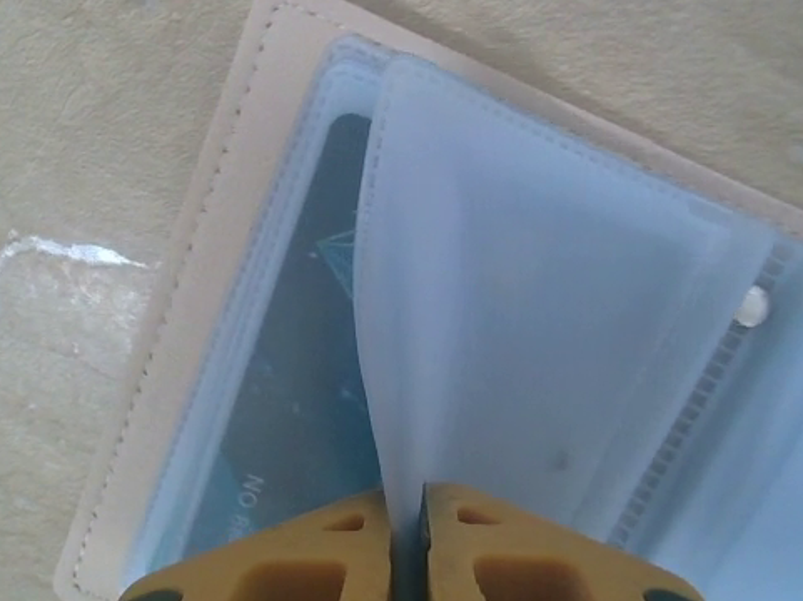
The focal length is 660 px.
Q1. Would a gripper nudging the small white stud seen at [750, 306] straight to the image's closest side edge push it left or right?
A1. right

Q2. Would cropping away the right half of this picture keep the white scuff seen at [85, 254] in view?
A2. yes

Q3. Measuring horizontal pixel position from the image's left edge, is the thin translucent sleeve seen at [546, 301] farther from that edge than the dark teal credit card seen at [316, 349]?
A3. yes

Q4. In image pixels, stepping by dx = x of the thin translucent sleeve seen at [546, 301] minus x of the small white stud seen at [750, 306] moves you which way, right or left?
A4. left

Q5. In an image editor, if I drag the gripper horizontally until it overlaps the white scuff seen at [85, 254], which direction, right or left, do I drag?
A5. left

